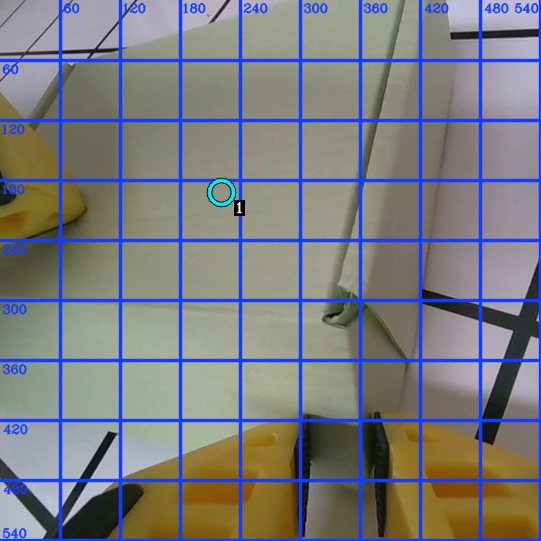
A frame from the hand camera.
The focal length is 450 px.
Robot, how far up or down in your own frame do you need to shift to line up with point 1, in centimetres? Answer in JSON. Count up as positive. {"up_cm": 4.3}
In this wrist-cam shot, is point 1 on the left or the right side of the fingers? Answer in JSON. {"result": "left"}
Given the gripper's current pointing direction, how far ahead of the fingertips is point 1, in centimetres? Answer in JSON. {"result_cm": 3.4}
